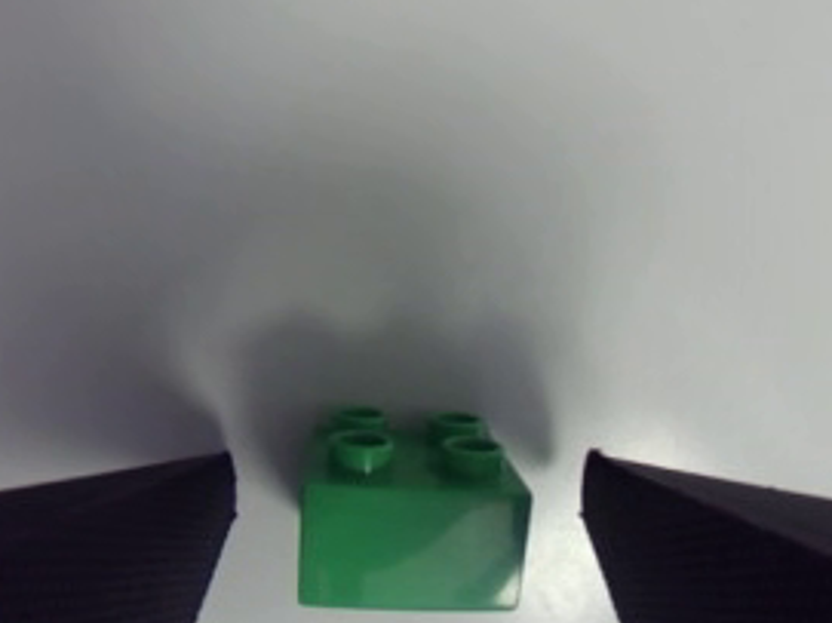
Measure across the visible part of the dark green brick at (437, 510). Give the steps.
True span ≈ 3.0 cm
Endpoints: (303, 505), (530, 515)
Apparent span = √((530 − 303)² + (515 − 505)²) = 227 px
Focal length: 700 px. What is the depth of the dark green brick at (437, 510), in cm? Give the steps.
Distance = focal length × true span ÷ apparent span = 700 × 3.0 ÷ 227 = 9.3 cm
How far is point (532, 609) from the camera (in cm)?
12.6
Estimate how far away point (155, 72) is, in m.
0.112
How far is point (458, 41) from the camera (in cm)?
11.7
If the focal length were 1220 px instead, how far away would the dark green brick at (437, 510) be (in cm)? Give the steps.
Distance = focal length × true span ÷ apparent span = 1220 × 3.0 ÷ 227 = 16.1 cm
